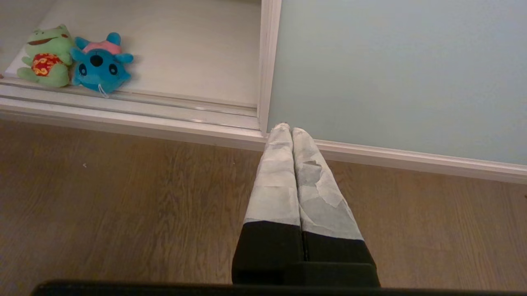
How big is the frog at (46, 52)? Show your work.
Physical size: about 16.0 cm
Edges: (41, 84), (51, 28)
Size in the image = sqrt((51 - 41)^2 + (84 - 28)^2) = 57 px
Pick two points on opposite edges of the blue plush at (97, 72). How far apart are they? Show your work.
Physical size: about 11.3 cm
Edges: (92, 89), (105, 49)
Size in the image = sqrt((105 - 92)^2 + (89 - 49)^2) = 42 px
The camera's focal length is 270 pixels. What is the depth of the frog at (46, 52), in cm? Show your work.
Depth = focal length * physical size / size in the image = 270 * 16.0 / 57 = 75.8 cm
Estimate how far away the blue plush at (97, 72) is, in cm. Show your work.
Depth = focal length * physical size / size in the image = 270 * 11.3 / 42 = 72.6 cm
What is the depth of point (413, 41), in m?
0.42
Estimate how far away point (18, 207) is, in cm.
67.8
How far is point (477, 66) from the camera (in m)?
0.46
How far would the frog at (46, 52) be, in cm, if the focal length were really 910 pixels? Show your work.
Depth = focal length * physical size / size in the image = 910 * 16.0 / 57 = 255.4 cm
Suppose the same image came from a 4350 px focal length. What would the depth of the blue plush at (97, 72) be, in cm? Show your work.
Depth = focal length * physical size / size in the image = 4350 * 11.3 / 42 = 1170.4 cm
